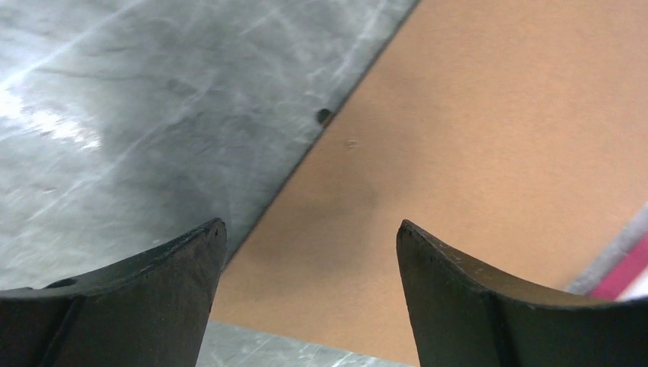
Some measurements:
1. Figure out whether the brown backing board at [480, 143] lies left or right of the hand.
right
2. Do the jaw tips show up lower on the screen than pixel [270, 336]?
no
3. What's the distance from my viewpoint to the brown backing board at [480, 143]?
approximately 18.8 centimeters
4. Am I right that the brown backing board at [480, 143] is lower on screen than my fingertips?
no
